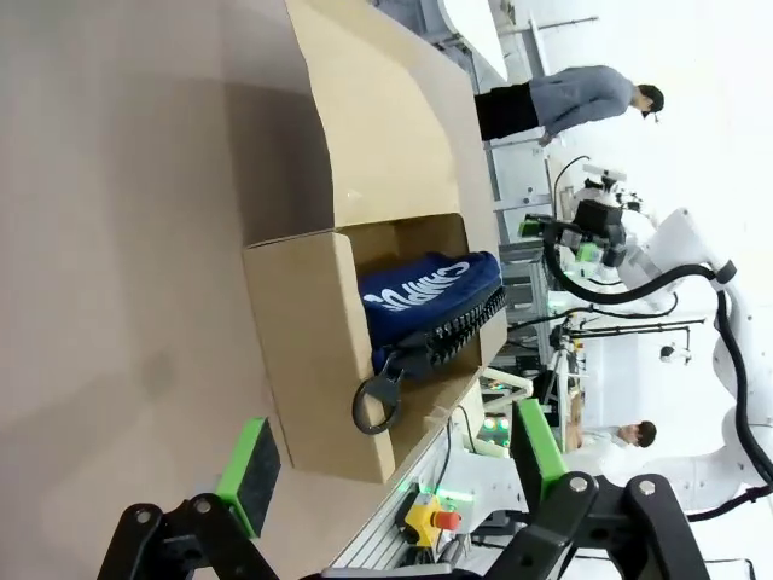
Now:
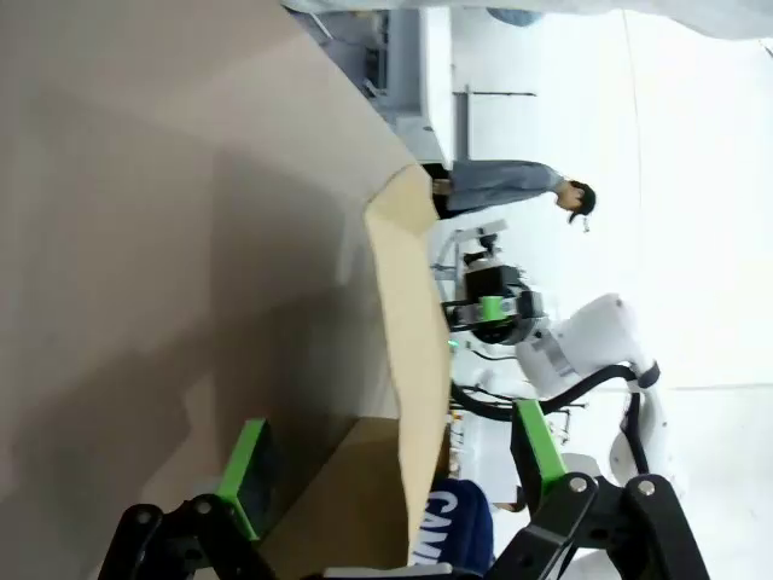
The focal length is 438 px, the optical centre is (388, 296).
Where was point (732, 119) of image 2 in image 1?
out of view
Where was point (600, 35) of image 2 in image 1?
out of view
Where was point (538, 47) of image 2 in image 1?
out of view
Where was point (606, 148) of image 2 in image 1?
[680, 57]
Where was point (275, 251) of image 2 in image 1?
[267, 64]
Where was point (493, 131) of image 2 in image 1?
[566, 58]
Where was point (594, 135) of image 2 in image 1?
[665, 47]
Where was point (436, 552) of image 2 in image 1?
[436, 292]
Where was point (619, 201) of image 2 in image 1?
[704, 108]
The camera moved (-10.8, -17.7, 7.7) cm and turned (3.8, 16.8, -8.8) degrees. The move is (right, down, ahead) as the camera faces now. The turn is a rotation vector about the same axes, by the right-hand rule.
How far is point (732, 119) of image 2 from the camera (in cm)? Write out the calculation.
Match in image 1: out of view, so can't triangulate
Estimated depth ≈ 307.8 cm
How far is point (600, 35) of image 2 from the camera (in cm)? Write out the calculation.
Match in image 1: out of view, so can't triangulate
Estimated depth ≈ 328.2 cm
